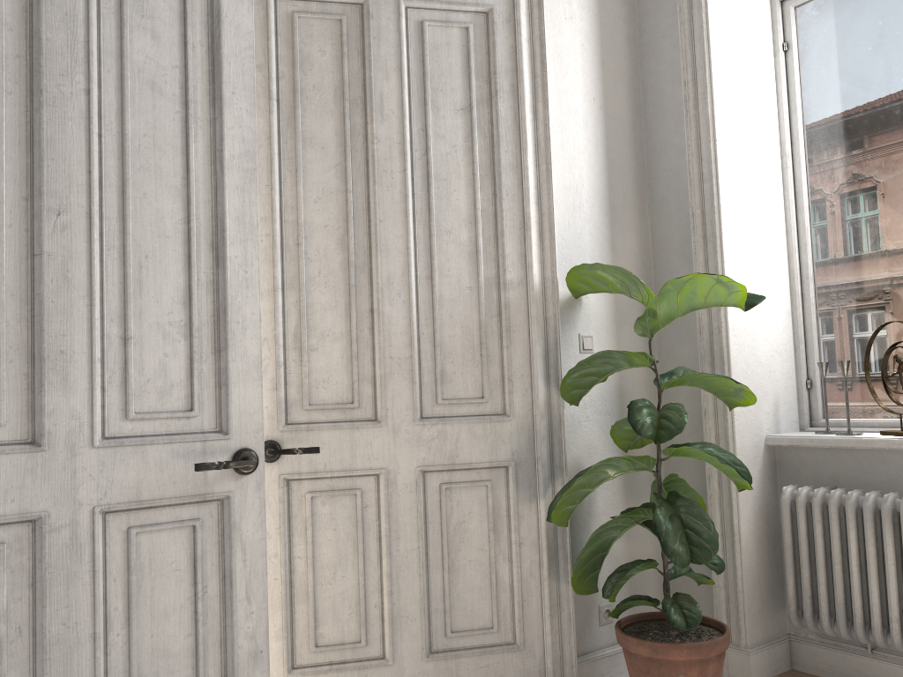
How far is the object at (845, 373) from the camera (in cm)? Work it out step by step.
Edges: (850, 360), (848, 435)
Real size ≈ 29.1 cm
Apparent size = √((850 - 848)² + (435 - 360)²) = 75 px
Focal length ≈ 780 px
Distance = focal length × real size / apparent size = 780 × 29.1 / 75 = 302.6 cm
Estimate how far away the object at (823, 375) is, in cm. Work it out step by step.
Edges: (822, 361), (830, 433)
Real size ≈ 29.5 cm
Apparent size = √((830 - 822)² + (433 - 361)²) = 72 px
Distance = focal length × real size / apparent size = 780 × 29.5 / 72 = 319.6 cm
